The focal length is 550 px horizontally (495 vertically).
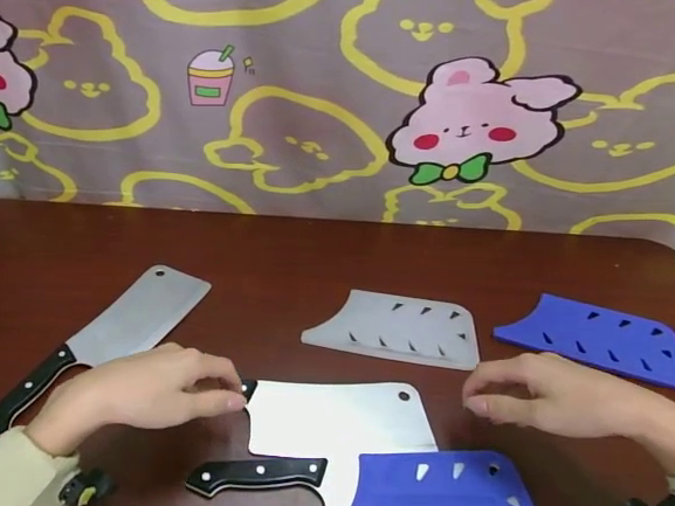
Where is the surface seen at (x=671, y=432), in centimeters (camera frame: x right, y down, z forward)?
(22.5, 13.5, 43.3)

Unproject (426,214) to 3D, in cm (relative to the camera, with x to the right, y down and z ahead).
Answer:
(12.0, -5.9, 78.8)

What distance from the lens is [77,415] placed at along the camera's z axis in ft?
1.194

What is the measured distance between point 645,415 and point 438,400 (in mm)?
204

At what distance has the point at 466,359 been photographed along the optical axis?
0.640 m

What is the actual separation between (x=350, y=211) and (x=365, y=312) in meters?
0.183

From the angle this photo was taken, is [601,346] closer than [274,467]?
No

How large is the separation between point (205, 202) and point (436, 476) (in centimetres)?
47.5

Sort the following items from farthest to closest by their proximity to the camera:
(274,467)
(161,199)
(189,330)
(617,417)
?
(161,199) > (189,330) > (274,467) > (617,417)

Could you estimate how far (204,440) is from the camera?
1.735ft

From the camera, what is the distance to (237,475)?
500 mm

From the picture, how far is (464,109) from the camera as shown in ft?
2.167

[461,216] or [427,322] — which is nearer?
[427,322]

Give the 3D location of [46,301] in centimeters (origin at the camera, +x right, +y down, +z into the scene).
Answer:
(-34.3, 6.6, 61.3)

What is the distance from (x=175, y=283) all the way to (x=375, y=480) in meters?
0.326

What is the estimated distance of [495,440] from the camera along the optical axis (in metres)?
0.574

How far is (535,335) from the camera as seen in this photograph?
678mm

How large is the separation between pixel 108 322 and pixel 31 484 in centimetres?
28.3

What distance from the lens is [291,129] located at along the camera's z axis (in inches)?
26.84

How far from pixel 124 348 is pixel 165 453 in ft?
0.448

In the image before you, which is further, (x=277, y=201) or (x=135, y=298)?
(x=277, y=201)

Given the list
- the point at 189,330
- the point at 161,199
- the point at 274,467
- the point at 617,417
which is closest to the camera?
the point at 617,417

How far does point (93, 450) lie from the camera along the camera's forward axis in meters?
0.502
